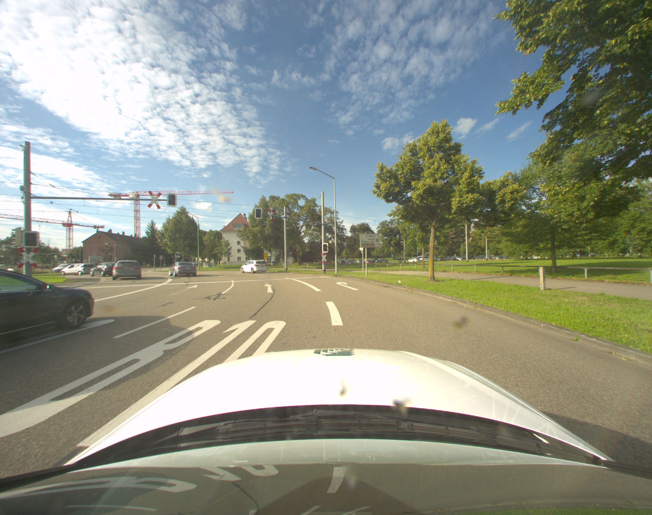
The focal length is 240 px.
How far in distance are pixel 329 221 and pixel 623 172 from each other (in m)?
52.6

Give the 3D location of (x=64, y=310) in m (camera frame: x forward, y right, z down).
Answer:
(5.08, -5.54, 1.13)

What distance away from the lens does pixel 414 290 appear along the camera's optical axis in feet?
37.5

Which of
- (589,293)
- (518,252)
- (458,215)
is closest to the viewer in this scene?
(589,293)

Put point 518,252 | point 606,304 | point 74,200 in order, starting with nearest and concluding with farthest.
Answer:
1. point 606,304
2. point 74,200
3. point 518,252

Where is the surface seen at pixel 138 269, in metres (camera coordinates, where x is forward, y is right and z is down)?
(19.69, -15.49, 1.05)

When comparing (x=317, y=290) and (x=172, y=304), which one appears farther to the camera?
(x=317, y=290)

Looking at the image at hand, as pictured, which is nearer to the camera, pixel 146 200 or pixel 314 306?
pixel 314 306

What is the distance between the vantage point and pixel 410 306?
758 centimetres

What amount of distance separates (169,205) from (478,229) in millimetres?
20910

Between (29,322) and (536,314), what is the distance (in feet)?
34.4

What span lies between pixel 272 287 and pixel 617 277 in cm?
1768

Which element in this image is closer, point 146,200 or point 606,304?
point 606,304

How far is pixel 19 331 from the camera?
4.29 metres

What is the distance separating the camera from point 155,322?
5928 millimetres

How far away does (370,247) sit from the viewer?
19460 millimetres

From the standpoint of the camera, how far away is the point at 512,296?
8.67m

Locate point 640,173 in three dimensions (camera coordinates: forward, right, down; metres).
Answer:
(5.54, 7.04, -1.85)

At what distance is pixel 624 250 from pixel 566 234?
28140 mm

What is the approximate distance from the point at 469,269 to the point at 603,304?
1635 centimetres

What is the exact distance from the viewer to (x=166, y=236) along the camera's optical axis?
43.2 metres

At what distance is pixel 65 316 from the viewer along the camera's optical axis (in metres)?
5.17

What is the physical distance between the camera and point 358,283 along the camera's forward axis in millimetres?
15265
